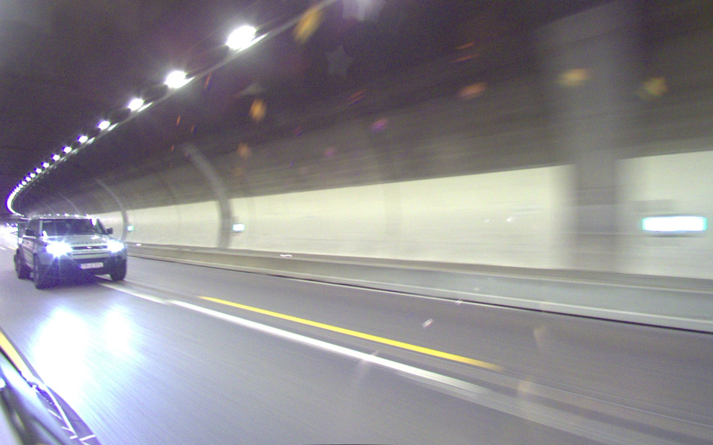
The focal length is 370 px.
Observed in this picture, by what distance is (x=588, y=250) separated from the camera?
33.8ft

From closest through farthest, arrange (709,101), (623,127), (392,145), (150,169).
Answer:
(709,101), (623,127), (392,145), (150,169)

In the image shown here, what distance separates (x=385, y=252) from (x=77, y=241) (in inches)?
404

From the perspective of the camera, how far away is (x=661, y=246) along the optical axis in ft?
30.6

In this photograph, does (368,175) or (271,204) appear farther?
(271,204)

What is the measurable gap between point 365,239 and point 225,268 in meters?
5.87

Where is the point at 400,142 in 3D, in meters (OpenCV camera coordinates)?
(1.81, -2.83, 13.63)

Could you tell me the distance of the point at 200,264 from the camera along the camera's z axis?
44.8ft

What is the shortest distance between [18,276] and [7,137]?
23746mm

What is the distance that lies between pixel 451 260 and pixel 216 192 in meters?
16.3

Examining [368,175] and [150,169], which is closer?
[368,175]

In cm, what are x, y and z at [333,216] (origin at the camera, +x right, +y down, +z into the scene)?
(-80, -19, 1701)

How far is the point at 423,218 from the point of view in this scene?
549 inches

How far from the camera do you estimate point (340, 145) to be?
601 inches

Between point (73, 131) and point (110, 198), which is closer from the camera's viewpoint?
point (73, 131)

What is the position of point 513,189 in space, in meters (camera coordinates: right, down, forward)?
(5.13, -0.98, 11.70)

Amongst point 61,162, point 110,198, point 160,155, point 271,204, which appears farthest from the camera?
point 110,198

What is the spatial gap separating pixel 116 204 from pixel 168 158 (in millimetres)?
17902

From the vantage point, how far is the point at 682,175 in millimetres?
9082

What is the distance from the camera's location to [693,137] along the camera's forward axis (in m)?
8.76

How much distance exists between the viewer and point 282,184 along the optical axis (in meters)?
19.1

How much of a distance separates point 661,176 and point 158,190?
1190 inches

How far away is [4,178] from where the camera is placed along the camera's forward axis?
50.6 meters
